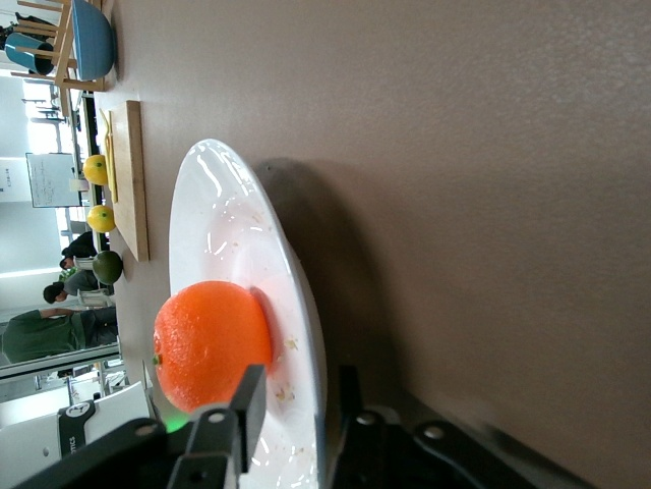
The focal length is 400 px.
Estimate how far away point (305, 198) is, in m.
0.194
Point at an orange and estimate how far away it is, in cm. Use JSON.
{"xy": [209, 340], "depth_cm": 20.2}
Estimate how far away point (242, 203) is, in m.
0.231
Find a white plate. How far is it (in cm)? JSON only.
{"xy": [234, 205], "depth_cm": 24.0}
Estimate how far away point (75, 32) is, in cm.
68.4
